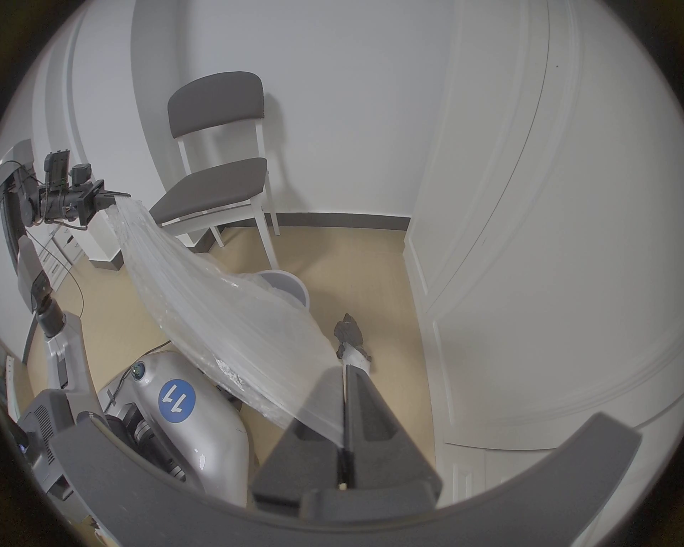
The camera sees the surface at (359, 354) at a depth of 21 inches.
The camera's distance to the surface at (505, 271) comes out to 10 inches.
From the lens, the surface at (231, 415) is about 11 inches away.
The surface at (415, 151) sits 28 inches from the camera.
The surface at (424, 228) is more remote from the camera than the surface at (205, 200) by 9 inches.
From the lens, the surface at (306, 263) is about 34 inches away.
